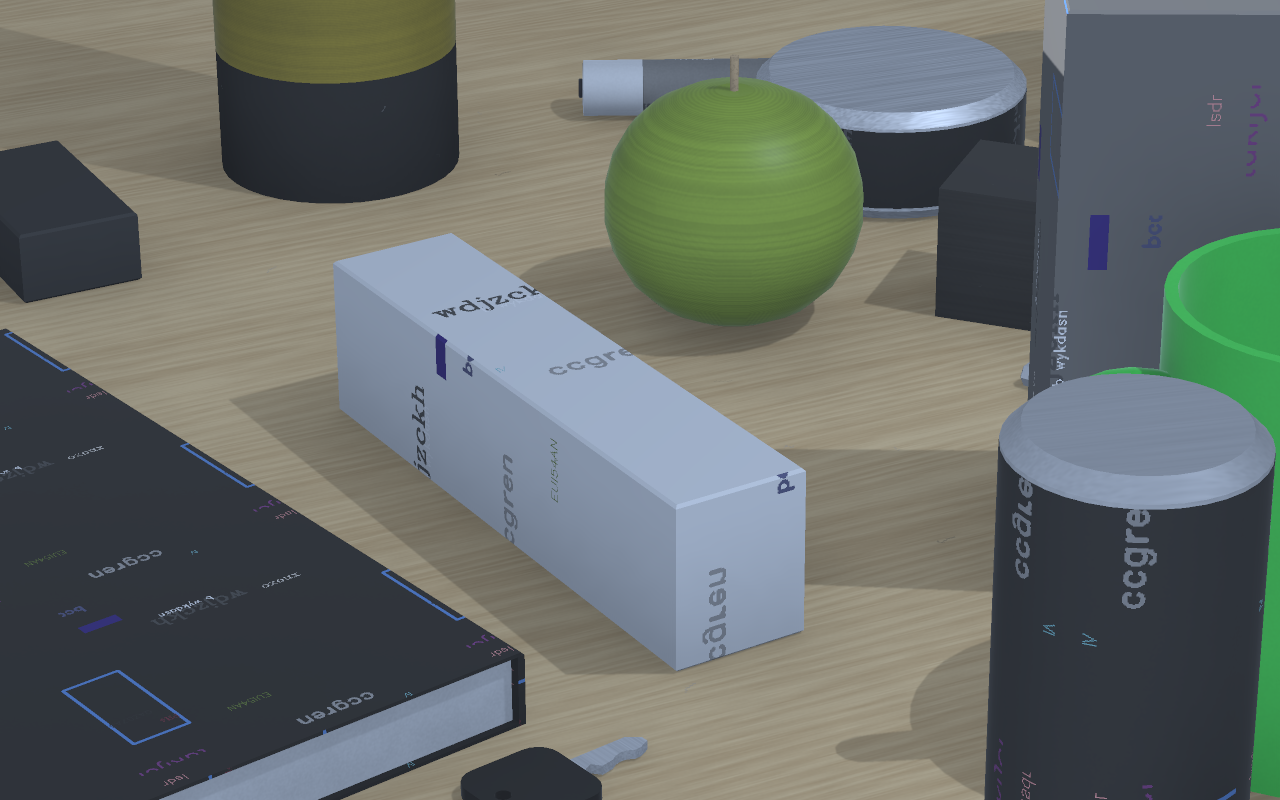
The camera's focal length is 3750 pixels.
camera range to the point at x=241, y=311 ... 1097 millimetres
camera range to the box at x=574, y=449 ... 922 millimetres
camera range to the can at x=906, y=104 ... 1148 millimetres
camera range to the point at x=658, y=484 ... 895 millimetres
